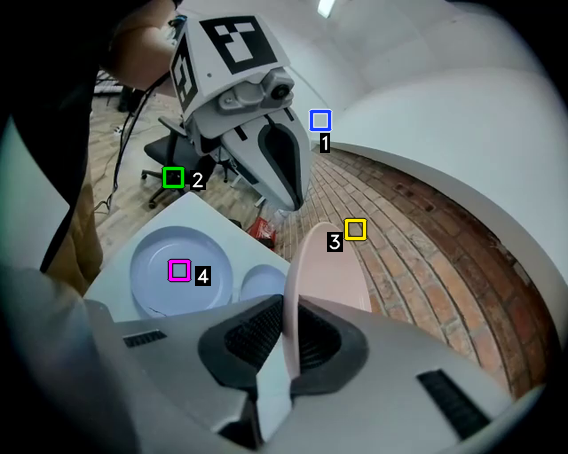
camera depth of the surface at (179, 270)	29cm.
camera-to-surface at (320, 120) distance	230cm.
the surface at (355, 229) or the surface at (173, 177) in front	The surface at (355, 229).
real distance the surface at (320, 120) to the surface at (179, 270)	328cm.
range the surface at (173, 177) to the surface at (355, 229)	161cm.
